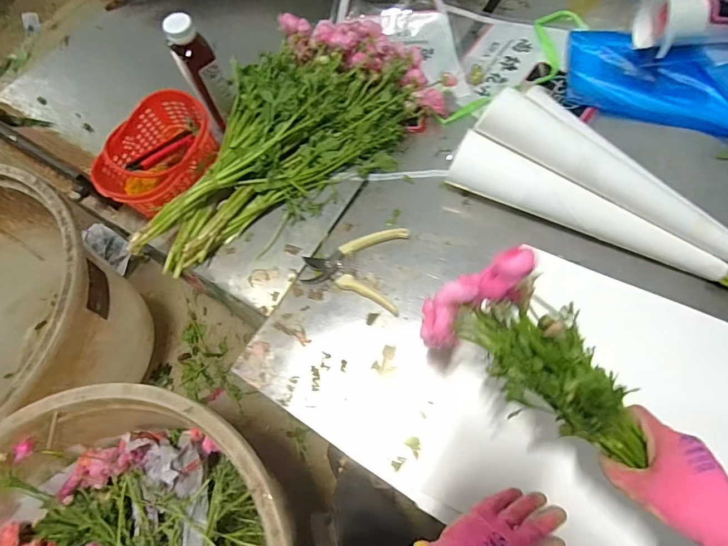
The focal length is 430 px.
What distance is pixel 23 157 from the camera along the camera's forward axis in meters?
0.781

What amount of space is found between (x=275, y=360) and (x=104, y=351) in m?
0.767

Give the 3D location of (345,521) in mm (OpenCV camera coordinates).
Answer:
(-45, 589, 1015)

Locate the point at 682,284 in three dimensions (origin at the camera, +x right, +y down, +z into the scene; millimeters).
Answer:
(450, 17, 605)

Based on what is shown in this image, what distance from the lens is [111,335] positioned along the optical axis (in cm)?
114.8

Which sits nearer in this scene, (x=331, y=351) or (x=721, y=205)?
(x=331, y=351)

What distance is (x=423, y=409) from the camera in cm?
56.4

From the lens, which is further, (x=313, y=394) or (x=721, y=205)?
(x=721, y=205)

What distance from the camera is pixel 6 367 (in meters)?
1.460

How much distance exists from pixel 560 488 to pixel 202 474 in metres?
0.784

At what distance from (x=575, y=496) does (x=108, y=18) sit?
119.7 centimetres

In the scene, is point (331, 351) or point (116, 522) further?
point (116, 522)

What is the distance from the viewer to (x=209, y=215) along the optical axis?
670 mm

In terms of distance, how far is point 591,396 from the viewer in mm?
355

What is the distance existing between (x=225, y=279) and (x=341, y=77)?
1.220 feet

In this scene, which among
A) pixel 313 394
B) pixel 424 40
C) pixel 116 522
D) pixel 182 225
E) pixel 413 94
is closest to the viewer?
pixel 313 394

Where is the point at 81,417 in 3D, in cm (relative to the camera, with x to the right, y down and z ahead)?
(-58.2, 29.7, 88.0)

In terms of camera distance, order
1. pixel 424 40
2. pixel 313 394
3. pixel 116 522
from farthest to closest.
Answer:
pixel 116 522 > pixel 424 40 > pixel 313 394

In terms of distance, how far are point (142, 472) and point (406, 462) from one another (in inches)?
29.22

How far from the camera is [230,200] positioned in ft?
2.197

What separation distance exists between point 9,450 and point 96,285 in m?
0.392

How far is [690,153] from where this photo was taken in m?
0.687

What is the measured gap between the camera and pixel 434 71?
2.671 ft
